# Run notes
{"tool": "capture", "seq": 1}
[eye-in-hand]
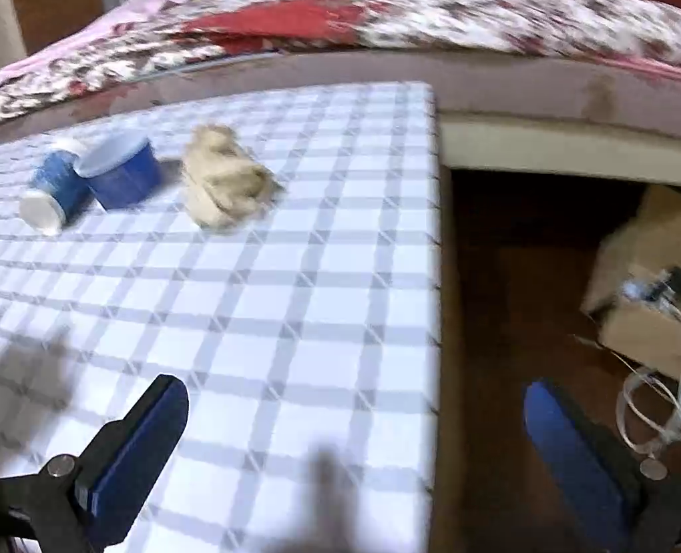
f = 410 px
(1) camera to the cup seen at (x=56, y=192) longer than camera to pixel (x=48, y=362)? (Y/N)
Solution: Y
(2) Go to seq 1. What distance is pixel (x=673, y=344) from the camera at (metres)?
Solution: 0.541 m
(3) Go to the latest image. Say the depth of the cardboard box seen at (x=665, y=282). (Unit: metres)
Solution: 0.667 m
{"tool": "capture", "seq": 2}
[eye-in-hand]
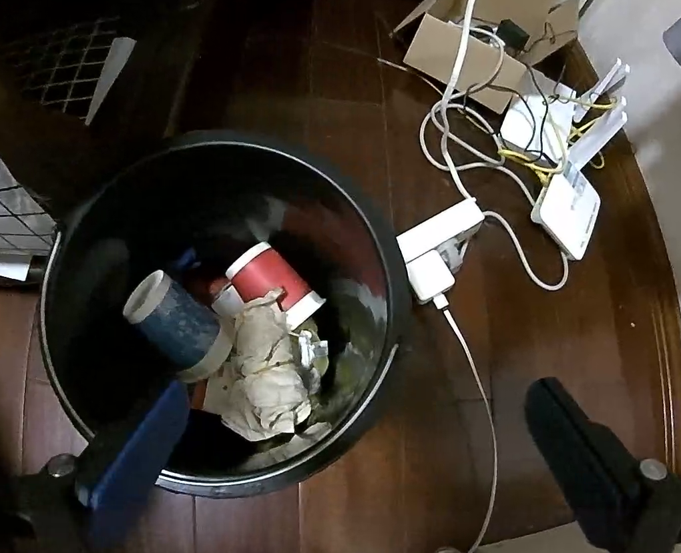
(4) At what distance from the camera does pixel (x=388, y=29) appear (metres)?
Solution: 0.699 m
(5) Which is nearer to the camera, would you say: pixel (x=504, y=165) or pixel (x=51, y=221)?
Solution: Pixel (x=51, y=221)
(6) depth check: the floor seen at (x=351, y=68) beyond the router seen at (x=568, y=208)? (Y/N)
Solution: Y
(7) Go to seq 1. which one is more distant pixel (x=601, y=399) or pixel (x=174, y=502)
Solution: Pixel (x=601, y=399)
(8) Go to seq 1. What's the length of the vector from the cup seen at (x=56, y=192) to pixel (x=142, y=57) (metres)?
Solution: 0.370 m
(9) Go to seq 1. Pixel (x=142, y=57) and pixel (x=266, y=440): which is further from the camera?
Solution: Pixel (x=142, y=57)
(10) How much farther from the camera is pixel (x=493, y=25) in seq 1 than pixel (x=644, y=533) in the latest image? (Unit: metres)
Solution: 0.411 m
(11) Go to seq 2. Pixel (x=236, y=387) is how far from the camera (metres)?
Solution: 0.330 m
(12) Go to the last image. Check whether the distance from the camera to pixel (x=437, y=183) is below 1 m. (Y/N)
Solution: Y
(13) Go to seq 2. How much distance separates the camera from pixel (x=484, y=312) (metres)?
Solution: 0.523 m
